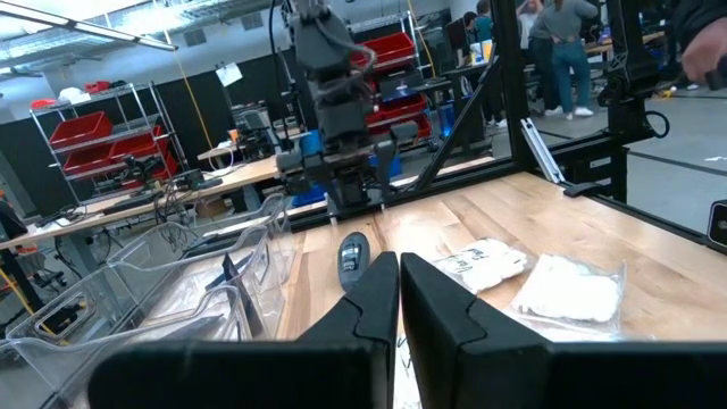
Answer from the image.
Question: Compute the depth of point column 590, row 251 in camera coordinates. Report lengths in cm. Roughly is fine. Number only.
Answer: 43

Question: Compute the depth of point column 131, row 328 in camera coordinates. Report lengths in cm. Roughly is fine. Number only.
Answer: 54

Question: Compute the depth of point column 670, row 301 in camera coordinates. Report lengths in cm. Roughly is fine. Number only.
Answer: 33

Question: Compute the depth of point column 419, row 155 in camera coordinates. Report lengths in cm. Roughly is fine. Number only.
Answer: 402

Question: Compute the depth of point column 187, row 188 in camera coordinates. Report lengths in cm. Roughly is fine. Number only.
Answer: 209

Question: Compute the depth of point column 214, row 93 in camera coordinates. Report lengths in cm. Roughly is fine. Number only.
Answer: 402

